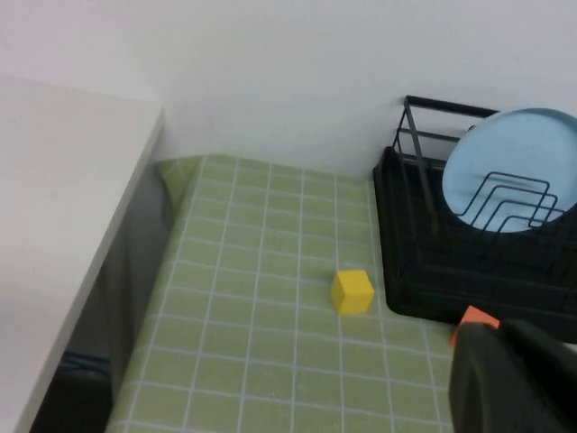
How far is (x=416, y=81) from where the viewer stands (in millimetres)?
770

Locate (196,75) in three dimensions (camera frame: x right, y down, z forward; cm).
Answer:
(-12.8, -21.4, 78.8)

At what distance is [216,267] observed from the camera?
667 millimetres

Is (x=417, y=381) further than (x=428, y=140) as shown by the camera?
No

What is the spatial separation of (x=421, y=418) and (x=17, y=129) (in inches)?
24.96

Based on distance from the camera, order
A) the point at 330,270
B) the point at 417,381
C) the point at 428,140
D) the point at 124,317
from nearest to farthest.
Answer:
the point at 417,381 < the point at 330,270 < the point at 428,140 < the point at 124,317

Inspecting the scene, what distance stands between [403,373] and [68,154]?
505 millimetres

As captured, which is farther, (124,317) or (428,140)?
(124,317)

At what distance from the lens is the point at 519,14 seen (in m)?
0.704

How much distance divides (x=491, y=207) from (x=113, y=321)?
715 mm

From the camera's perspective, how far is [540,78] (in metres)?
0.755

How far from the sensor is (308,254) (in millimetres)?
709

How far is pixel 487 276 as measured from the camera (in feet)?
2.240

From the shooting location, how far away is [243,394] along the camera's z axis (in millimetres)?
531

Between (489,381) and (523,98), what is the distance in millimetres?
780

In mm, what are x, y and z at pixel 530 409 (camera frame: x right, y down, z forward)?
(34, 26, 76)

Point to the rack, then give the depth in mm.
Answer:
(425, 262), 699 mm

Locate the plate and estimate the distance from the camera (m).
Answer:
(505,150), 0.707 m

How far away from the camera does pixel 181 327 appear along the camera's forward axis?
23.07 inches
